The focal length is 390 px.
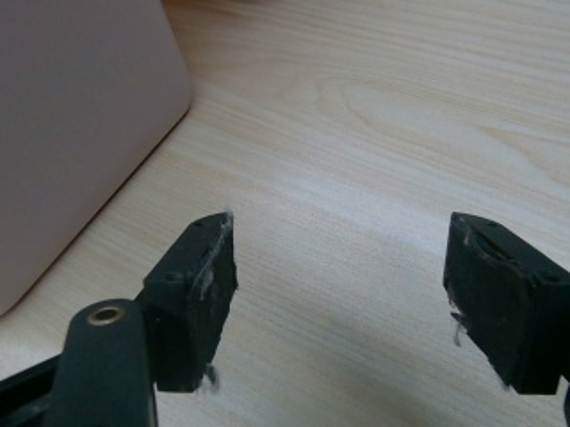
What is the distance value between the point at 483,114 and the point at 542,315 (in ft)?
0.450

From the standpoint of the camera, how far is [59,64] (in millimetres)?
131

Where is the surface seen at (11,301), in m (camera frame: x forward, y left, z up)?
(0.151, 0.104, -0.034)

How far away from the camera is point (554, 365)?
2.66 inches

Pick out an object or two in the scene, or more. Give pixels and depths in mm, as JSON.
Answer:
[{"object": "pink box", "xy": [36, 134], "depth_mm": 134}]

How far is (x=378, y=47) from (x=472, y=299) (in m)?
0.166

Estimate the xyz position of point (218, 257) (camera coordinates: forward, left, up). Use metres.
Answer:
(0.085, 0.014, -0.010)

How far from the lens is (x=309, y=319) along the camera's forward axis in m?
0.139

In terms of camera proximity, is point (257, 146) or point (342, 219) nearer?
point (342, 219)

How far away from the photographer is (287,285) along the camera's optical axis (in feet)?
0.480

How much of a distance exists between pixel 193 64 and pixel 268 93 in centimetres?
5.1

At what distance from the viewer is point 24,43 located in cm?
11.9

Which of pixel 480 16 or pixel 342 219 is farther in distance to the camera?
pixel 480 16

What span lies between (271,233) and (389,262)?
0.048m

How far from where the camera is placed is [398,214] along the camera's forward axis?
0.512 feet

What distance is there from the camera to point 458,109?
7.08 inches

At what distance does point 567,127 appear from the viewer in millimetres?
167

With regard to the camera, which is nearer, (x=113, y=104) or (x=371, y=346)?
(x=371, y=346)
